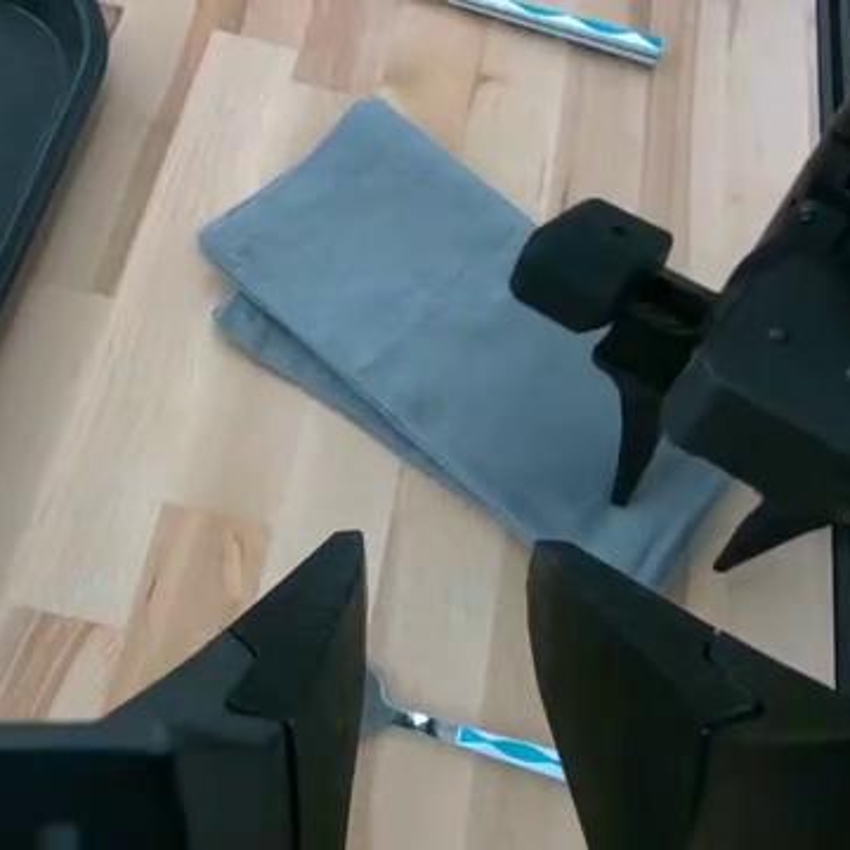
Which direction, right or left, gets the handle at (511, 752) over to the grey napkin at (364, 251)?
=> left
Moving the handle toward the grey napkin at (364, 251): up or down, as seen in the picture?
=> up
